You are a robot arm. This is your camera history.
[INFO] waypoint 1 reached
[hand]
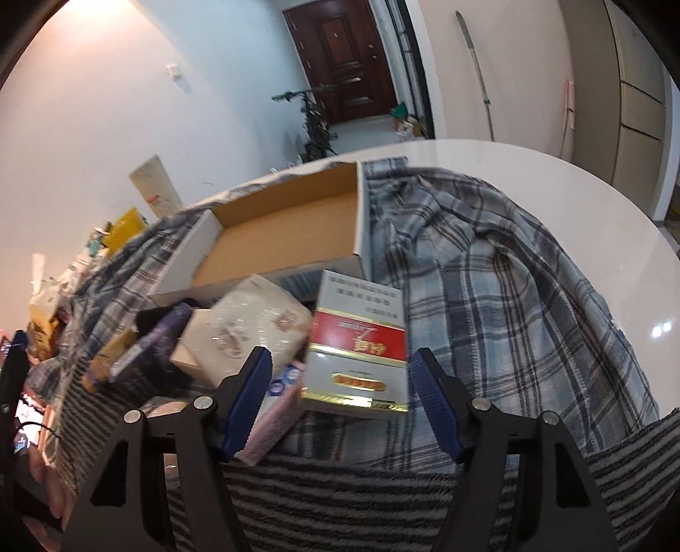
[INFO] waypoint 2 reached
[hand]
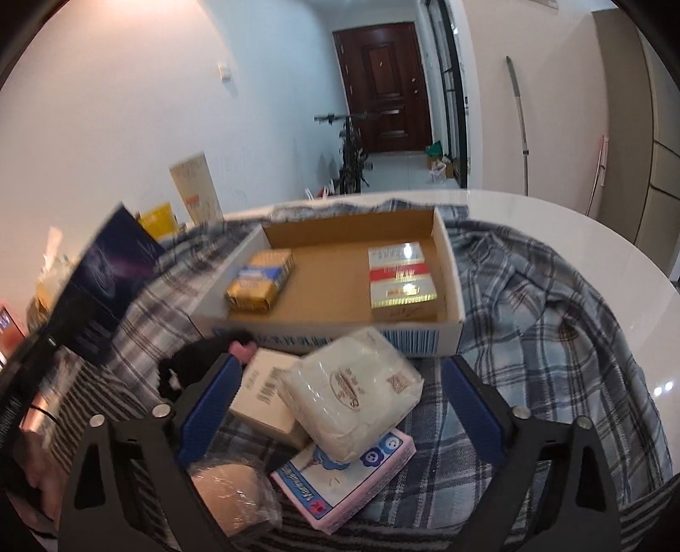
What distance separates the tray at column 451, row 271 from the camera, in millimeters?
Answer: 199 millimetres
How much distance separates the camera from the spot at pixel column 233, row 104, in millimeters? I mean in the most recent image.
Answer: 1050 millimetres
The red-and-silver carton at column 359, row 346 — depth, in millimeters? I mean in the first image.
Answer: 138 millimetres
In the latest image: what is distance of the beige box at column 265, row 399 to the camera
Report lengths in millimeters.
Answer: 140 millimetres
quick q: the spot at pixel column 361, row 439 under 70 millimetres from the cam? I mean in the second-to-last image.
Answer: no
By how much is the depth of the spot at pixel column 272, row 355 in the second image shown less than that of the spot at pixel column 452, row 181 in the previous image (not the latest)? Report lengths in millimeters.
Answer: 76 millimetres
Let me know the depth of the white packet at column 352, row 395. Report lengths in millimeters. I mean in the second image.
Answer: 126 millimetres
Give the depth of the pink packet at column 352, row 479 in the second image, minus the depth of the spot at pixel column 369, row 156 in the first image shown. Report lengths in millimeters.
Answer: -327 millimetres
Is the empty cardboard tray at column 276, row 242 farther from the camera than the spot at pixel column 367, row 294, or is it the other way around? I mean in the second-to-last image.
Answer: the empty cardboard tray at column 276, row 242
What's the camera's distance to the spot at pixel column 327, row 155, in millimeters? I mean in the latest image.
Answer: 2478 millimetres
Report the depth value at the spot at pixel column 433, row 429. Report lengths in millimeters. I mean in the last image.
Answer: 136 millimetres
